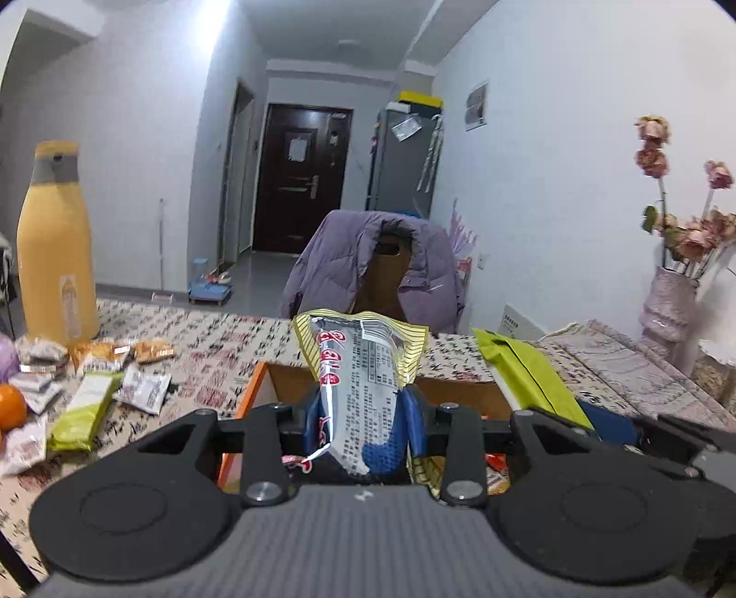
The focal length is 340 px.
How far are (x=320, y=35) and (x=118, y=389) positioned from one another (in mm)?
3948

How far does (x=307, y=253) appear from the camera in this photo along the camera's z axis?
1.186 metres

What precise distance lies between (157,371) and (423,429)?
0.419 meters

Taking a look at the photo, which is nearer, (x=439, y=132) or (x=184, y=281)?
(x=184, y=281)

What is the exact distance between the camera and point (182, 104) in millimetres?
2028

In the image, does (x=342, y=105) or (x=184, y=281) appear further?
(x=342, y=105)

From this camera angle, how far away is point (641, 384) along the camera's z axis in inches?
20.01

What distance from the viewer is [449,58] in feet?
8.412

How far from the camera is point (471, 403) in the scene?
1.219 feet

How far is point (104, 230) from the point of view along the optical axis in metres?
2.226

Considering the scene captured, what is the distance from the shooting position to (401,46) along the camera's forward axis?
9.556ft

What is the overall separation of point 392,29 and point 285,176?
2.425 meters

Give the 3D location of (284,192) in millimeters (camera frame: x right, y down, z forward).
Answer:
(-1092, -1543, 4408)

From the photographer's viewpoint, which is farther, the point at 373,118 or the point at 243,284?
the point at 373,118

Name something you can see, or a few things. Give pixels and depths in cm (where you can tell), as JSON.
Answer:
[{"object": "orange cardboard box", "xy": [249, 405]}, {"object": "purple jacket", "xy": [335, 251], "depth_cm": 114.8}, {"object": "tall yellow bottle", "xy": [55, 249]}]

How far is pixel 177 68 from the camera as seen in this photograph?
1.906m

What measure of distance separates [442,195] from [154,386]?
2696 millimetres

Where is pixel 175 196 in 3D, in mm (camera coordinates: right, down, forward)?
(-1466, -850, 2269)
